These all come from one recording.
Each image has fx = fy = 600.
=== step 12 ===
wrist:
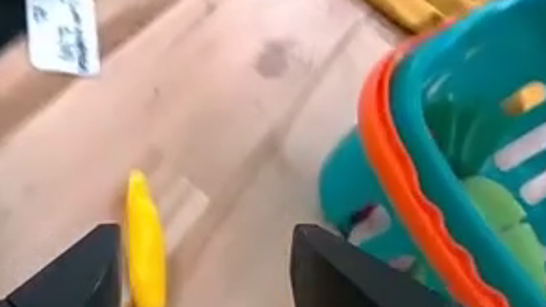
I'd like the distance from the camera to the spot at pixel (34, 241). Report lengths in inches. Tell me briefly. Around 9.2 in.
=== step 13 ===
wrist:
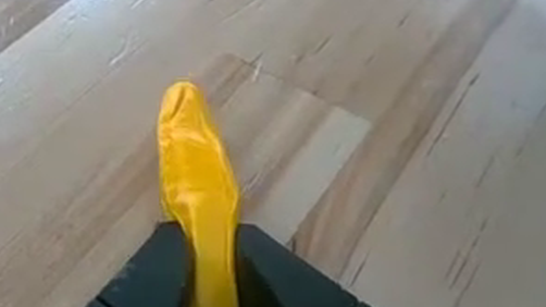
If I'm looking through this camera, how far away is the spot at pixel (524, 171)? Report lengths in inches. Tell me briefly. 5.3 in.
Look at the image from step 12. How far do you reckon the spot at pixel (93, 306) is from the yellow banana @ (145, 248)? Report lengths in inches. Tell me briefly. I'd say 7.0 in.
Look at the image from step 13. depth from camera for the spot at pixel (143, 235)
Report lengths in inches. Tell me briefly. Its depth is about 4.6 in.
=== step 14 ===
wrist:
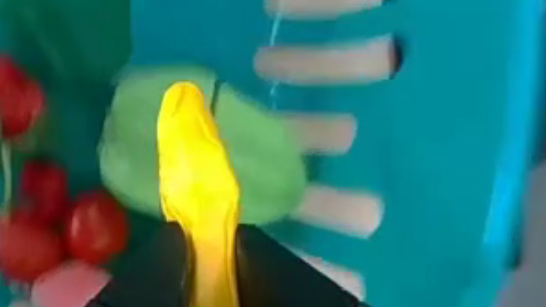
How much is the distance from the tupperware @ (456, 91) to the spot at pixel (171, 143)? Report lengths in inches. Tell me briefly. 3.8 in or so.
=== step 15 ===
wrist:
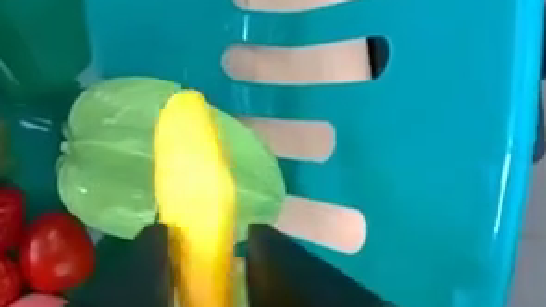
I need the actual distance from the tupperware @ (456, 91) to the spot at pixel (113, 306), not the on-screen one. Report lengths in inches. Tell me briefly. Somewhere around 4.6 in.
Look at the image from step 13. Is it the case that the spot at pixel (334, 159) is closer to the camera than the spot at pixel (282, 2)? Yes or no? yes
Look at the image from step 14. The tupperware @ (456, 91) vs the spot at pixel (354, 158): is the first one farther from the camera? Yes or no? no
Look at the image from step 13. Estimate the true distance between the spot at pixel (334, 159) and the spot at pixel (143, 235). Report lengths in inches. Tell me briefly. Looks like 1.7 in.
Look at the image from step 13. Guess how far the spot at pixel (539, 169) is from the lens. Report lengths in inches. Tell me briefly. The camera is 5.3 in from the spot at pixel (539, 169).
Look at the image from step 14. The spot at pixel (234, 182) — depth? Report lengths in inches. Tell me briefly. Maybe 4.4 in.
